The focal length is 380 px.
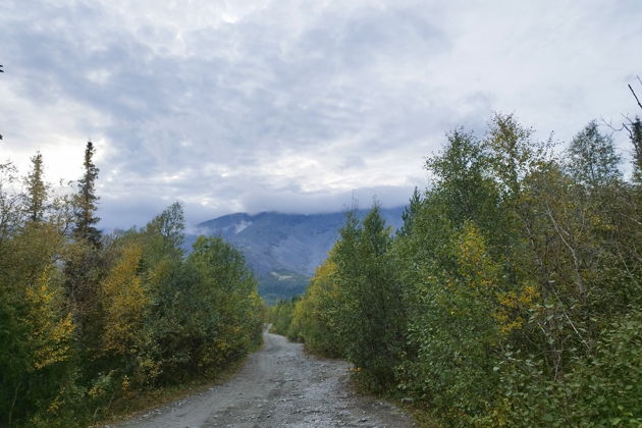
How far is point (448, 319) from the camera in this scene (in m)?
12.3

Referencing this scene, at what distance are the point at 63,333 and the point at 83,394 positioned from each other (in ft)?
12.4

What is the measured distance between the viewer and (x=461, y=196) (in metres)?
18.6

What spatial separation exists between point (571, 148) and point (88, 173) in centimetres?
5069

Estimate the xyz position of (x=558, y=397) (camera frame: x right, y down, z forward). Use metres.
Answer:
(5.02, 3.88, 7.92)

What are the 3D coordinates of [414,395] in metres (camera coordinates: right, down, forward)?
(4.65, 9.08, 18.73)

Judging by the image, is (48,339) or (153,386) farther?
(153,386)

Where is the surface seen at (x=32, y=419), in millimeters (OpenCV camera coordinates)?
(-12448, 8848, 16172)

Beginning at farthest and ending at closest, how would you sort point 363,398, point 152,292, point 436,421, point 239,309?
point 239,309, point 152,292, point 363,398, point 436,421

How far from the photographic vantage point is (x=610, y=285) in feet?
35.9

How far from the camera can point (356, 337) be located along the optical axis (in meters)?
22.2

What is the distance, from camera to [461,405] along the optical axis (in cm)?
1119

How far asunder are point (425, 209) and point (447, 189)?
1.83m

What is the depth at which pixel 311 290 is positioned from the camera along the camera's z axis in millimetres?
59469

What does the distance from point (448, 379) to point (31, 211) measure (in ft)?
95.5

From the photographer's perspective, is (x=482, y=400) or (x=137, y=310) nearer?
(x=482, y=400)

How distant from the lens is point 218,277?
38656 millimetres

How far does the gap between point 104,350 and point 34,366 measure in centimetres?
647

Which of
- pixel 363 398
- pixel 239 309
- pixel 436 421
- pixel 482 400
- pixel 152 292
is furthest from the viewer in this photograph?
pixel 239 309

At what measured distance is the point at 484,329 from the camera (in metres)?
11.0

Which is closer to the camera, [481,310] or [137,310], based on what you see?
[481,310]

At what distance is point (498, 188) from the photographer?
15836 mm

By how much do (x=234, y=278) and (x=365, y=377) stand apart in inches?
908
